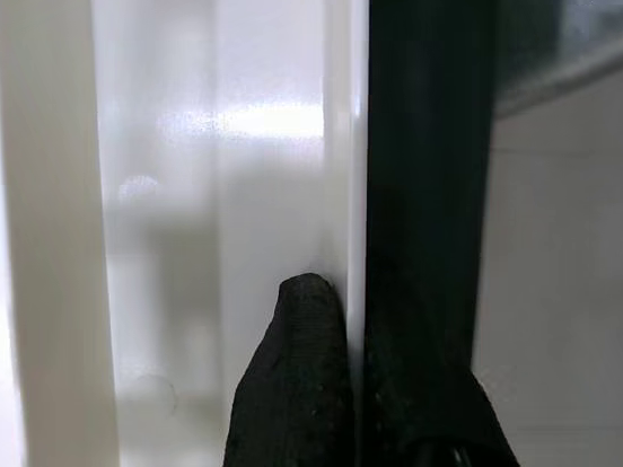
The picture puts the point at x=278, y=388 at a depth of 2.4 inches.
Between the point at x=342, y=340 and the point at x=196, y=322, the object deeper in the scene is the point at x=196, y=322.
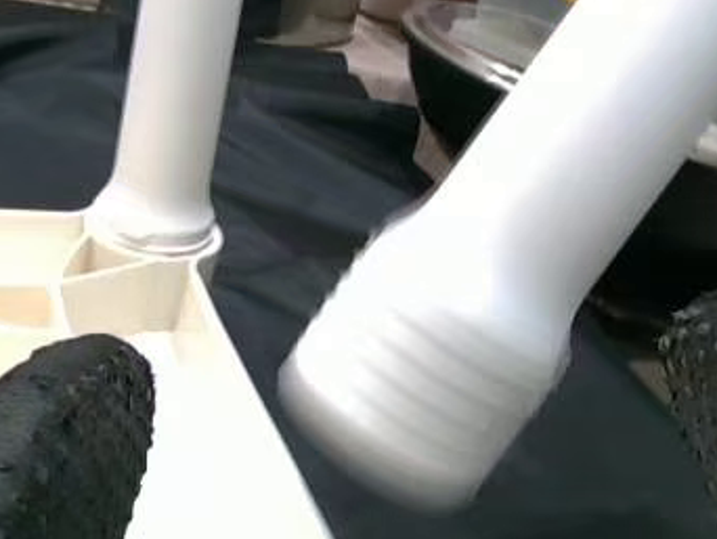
The picture puts the point at x=87, y=214 at a depth of 12.5 inches.
Between the point at x=330, y=72 and the point at x=300, y=26, the object deeper in the scene is the point at x=300, y=26.
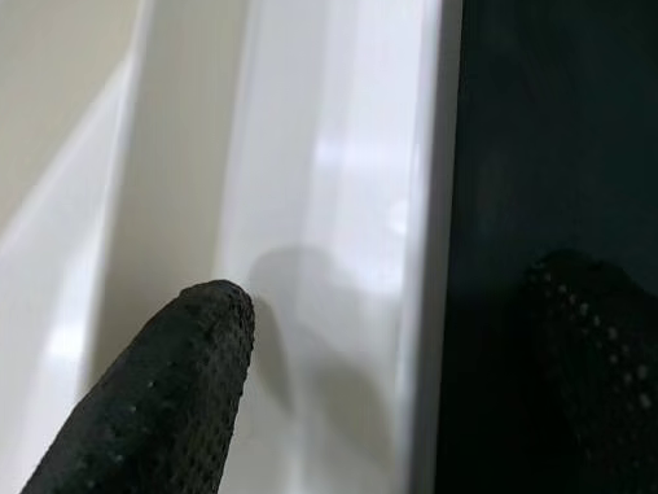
The picture puts the point at x=229, y=57 at a depth of 5.4 inches.
